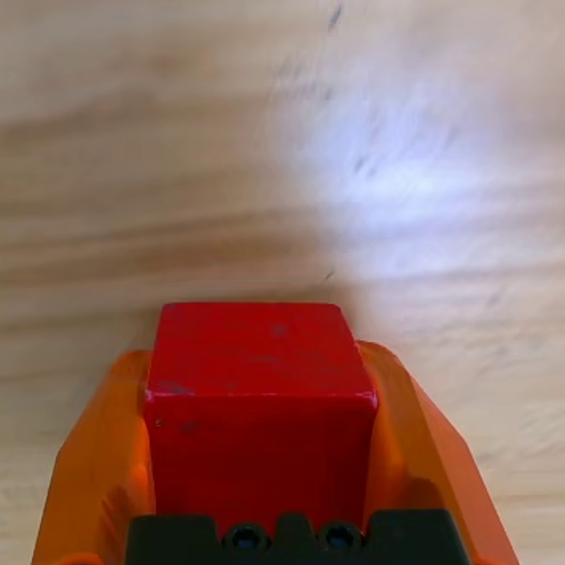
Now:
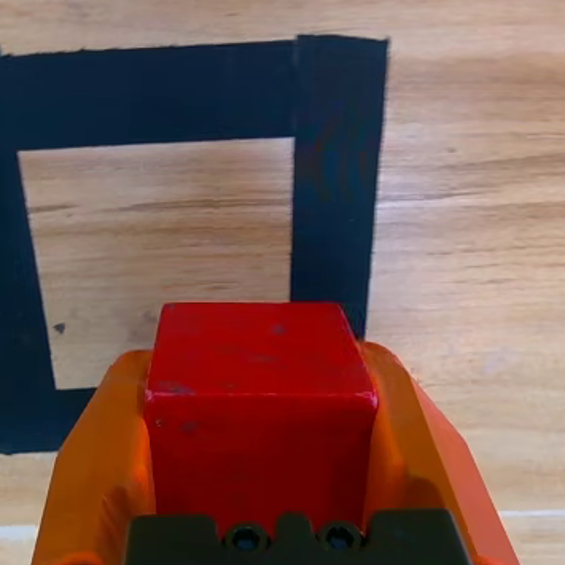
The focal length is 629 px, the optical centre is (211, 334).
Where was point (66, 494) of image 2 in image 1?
on the gripper
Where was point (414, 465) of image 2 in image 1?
on the gripper
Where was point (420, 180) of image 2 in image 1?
out of view
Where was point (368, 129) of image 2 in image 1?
out of view
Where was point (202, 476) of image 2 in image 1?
moved
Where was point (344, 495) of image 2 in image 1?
moved
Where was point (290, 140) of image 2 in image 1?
out of view
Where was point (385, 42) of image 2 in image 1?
out of view
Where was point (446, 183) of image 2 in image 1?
out of view
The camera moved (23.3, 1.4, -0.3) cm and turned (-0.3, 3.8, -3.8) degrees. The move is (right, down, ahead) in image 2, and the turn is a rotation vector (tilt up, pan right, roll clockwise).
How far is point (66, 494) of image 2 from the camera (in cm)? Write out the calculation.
Same point in image 1: it moves with the camera, so can't triangulate
Depth by eye ≈ 9.8 cm
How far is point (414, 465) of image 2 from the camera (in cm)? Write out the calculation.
Same point in image 1: it moves with the camera, so can't triangulate
Depth by eye ≈ 9.8 cm
